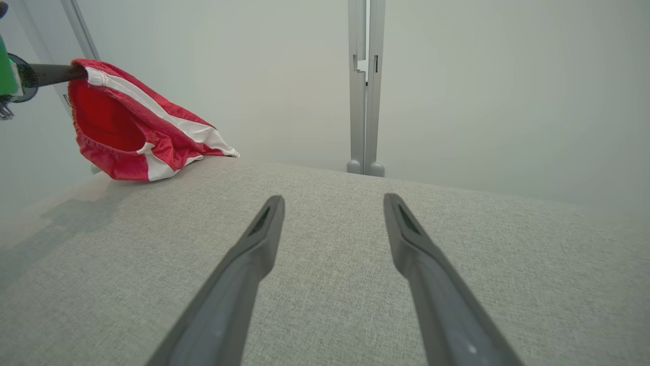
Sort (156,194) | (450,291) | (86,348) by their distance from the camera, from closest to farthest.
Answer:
(450,291) < (86,348) < (156,194)

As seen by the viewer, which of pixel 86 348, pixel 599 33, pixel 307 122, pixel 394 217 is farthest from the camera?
pixel 307 122

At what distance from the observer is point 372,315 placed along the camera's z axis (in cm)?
18.2

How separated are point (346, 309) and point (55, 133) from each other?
95.8cm

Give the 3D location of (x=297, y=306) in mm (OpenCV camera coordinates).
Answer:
(-20, 95, 192)

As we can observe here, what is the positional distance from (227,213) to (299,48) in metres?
0.48

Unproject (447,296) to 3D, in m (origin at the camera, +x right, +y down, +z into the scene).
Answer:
(0.032, 0.029, 0.064)

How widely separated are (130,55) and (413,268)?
3.680 feet

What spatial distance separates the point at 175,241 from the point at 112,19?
37.68 inches

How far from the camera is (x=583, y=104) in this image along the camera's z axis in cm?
44.8

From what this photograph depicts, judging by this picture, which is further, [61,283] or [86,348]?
[61,283]

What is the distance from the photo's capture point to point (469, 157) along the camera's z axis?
0.57 m

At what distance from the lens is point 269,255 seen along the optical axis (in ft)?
0.28

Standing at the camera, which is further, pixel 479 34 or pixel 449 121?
pixel 449 121

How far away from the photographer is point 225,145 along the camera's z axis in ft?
1.76

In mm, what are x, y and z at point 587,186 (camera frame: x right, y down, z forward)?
(557, 8, 507)

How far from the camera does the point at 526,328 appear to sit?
0.17 m

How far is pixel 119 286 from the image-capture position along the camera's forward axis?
219mm

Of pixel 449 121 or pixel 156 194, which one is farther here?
pixel 449 121

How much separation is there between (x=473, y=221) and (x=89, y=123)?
1.670 ft

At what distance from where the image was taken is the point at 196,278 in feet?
0.72

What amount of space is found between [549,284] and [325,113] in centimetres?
56.6

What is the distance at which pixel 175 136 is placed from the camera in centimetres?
40.7
